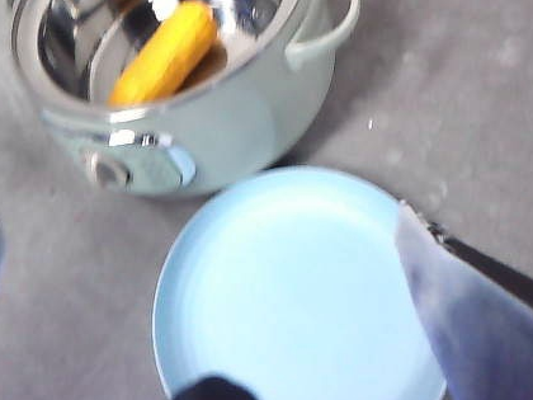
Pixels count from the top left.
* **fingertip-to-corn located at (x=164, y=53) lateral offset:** 3 cm to the left
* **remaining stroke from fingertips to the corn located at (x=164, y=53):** 33 cm
